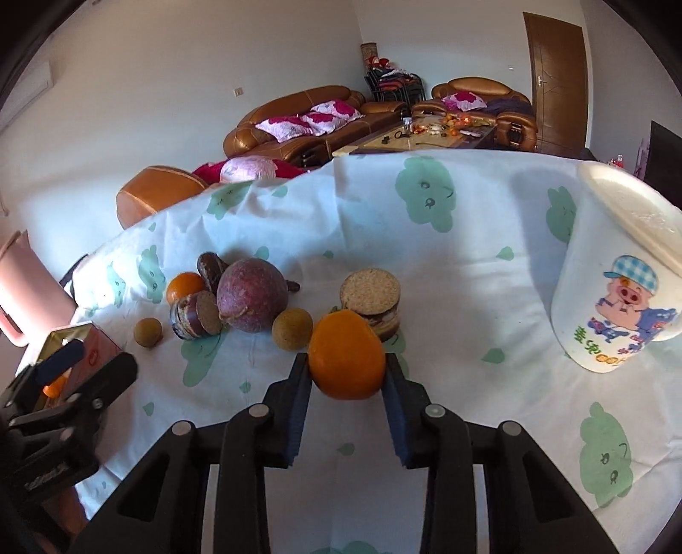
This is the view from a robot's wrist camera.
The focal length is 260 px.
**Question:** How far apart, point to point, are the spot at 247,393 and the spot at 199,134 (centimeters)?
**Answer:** 265 centimeters

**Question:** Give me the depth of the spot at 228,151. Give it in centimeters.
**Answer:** 208 centimeters

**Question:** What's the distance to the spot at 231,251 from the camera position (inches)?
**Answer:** 8 inches

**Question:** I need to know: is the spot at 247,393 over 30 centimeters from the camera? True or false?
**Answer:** false

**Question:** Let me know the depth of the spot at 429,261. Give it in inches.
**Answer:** 7 inches

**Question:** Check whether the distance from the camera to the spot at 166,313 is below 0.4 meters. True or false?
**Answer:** true

